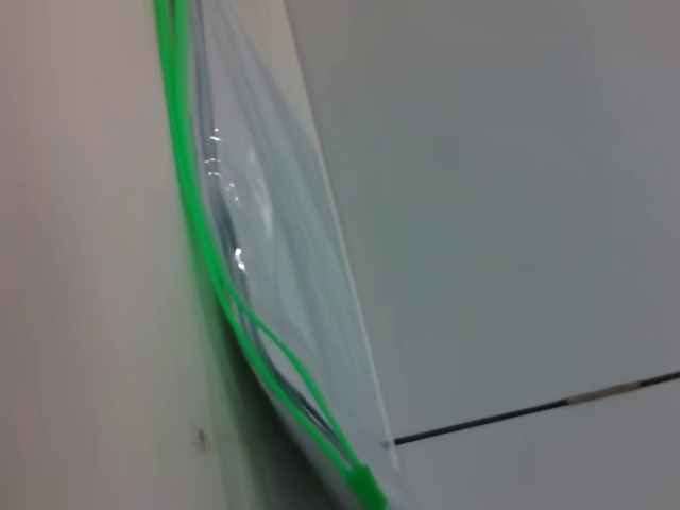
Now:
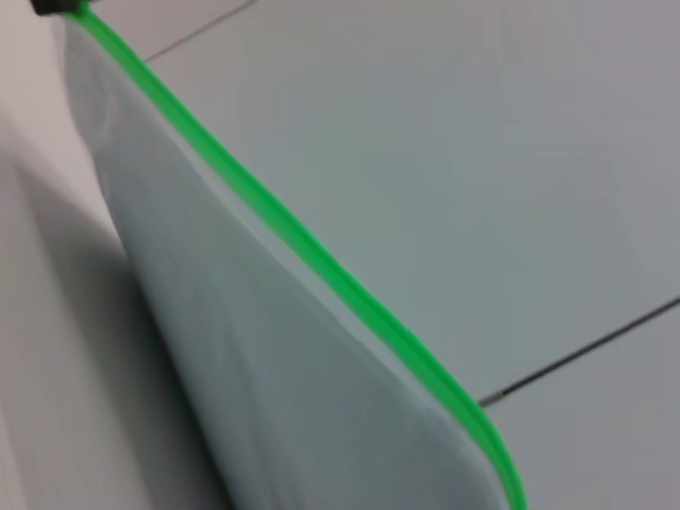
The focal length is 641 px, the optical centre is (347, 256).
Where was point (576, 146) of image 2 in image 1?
out of view
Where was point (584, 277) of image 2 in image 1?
out of view
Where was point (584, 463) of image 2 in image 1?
out of view
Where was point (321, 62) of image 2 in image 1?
out of view
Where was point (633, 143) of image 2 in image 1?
out of view
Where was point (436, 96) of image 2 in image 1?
[628, 55]
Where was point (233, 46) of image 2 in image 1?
out of view
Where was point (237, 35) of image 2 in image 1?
out of view
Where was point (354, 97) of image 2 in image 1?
[539, 41]
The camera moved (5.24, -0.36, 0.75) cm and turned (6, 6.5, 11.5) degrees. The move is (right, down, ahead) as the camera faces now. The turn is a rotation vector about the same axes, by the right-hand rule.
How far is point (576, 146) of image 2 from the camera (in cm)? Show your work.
Match in image 1: out of view, so can't triangulate
Depth: about 46.1 cm
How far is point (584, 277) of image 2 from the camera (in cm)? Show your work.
Match in image 1: out of view, so can't triangulate
Depth: about 42.5 cm
